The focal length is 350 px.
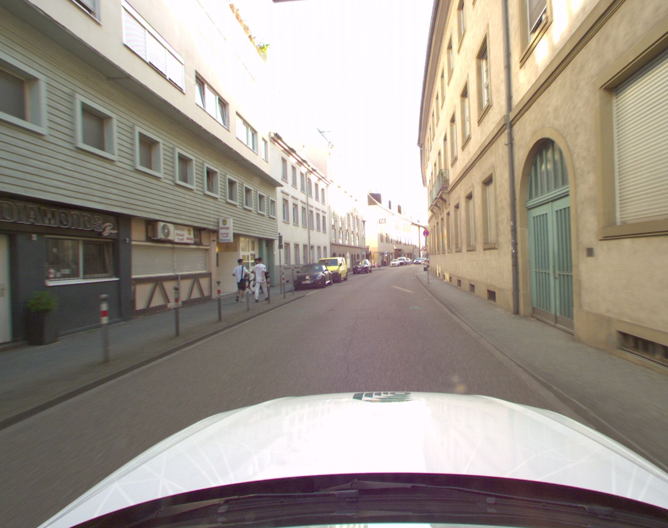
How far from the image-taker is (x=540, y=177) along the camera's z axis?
293 inches

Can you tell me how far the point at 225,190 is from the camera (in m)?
16.1

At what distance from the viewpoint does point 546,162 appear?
7.10 metres

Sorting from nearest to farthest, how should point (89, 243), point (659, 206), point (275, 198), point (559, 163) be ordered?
point (659, 206), point (559, 163), point (89, 243), point (275, 198)

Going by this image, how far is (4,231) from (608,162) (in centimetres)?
1062

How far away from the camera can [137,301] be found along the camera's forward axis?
11060 millimetres

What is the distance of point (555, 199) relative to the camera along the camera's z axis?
267 inches

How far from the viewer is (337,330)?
7750 millimetres

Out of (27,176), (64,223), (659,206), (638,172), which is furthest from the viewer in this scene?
(64,223)

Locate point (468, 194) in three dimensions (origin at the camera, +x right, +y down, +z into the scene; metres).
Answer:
(5.42, -2.74, 13.46)

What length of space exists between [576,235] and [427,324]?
3.65 meters

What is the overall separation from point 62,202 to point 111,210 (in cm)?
135

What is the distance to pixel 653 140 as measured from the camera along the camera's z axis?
396cm

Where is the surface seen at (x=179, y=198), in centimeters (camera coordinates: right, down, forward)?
(-512, -220, 1275)

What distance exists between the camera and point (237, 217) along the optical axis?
17291mm

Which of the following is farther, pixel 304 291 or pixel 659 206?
pixel 304 291

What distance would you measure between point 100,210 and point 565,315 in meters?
11.1

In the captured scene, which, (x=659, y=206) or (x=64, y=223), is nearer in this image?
(x=659, y=206)

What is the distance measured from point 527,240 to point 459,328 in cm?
276

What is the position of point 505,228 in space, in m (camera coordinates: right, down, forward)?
(4.67, -0.95, 9.03)

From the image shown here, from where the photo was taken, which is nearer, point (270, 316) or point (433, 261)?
point (270, 316)

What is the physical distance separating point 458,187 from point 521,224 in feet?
25.0

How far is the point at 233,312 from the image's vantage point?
37.6 ft
